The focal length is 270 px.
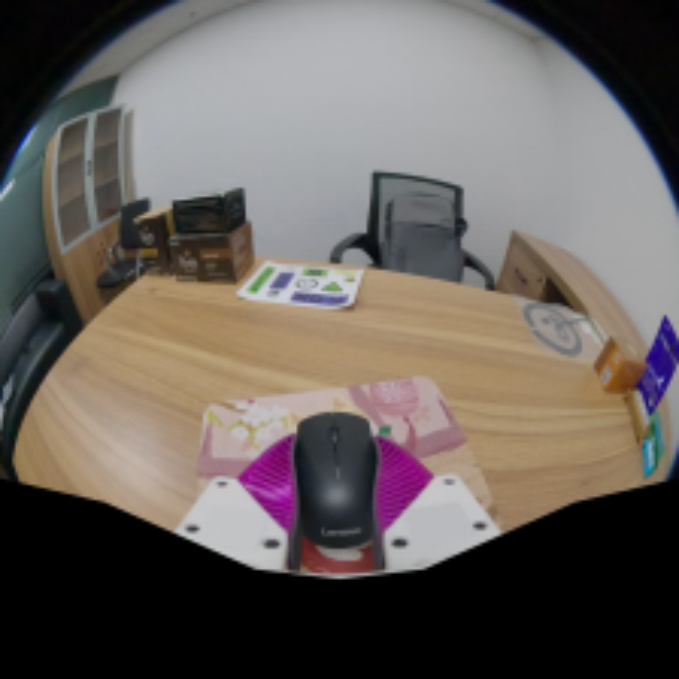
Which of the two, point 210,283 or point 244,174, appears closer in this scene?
point 210,283

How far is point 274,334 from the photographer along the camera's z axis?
358 millimetres

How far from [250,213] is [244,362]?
1634 millimetres

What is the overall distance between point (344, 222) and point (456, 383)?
147.5 centimetres

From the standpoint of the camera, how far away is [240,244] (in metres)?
0.447

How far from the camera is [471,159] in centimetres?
111.2

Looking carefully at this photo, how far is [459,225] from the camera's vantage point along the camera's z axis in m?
0.938

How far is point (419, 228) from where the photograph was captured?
95.6 centimetres

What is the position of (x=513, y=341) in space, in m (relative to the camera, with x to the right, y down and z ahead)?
(0.283, 0.004, 0.365)

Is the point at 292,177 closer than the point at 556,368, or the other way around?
the point at 556,368

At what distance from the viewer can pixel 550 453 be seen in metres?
0.212

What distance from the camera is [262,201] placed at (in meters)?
1.534

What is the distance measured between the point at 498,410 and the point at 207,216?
0.523m

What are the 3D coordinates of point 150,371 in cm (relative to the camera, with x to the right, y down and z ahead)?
(-25.6, 4.4, 28.8)

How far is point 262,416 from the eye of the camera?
25.7cm

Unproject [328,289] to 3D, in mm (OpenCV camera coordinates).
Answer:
(-19, -84, 452)

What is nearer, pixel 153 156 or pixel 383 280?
pixel 383 280

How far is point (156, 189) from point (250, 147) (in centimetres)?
96.8

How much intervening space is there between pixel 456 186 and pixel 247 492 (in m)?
1.294

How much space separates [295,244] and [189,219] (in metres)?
1.372

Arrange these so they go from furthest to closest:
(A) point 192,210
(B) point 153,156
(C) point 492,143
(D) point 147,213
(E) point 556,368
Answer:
1. (B) point 153,156
2. (C) point 492,143
3. (D) point 147,213
4. (A) point 192,210
5. (E) point 556,368

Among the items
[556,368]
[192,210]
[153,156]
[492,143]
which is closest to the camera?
[556,368]

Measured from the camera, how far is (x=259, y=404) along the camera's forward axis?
26.8 centimetres
